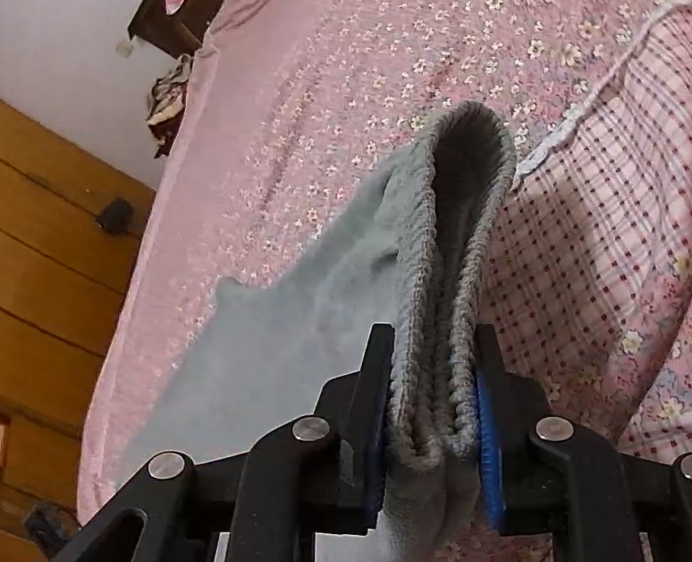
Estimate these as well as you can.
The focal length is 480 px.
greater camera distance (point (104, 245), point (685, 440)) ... point (104, 245)
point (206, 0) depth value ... 2.03 metres
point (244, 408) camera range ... 0.36 metres
